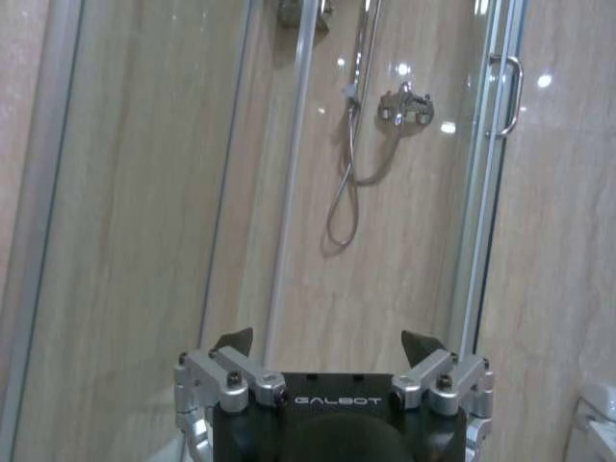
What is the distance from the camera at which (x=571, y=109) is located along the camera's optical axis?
3.586 ft

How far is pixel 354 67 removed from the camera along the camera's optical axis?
1.298 meters

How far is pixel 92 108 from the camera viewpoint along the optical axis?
0.615 m

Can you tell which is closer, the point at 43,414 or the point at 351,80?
the point at 43,414

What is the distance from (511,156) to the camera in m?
1.110

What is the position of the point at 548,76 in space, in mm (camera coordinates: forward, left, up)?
(1118, -835, 412)

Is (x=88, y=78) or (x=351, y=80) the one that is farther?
(x=351, y=80)

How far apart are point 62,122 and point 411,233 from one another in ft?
3.438

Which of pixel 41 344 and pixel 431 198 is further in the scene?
pixel 431 198

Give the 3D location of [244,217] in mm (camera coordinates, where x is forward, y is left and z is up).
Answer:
(1312, 280, 47)

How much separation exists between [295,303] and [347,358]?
26.2cm

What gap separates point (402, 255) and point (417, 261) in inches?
2.14

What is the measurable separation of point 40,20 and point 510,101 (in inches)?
39.09

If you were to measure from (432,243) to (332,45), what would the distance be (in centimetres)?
74.0

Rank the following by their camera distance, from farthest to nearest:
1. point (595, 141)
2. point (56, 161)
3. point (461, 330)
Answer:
1. point (595, 141)
2. point (461, 330)
3. point (56, 161)

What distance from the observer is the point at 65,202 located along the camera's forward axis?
23.15 inches

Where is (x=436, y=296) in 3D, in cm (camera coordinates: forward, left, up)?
(115.3, -45.4, -17.8)

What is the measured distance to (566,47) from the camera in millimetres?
1110

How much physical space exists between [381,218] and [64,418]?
102.4 centimetres

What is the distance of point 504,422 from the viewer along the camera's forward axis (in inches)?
42.26

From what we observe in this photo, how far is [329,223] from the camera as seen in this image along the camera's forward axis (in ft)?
4.182

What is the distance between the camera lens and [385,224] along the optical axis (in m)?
1.221

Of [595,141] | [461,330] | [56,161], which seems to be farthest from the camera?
[595,141]
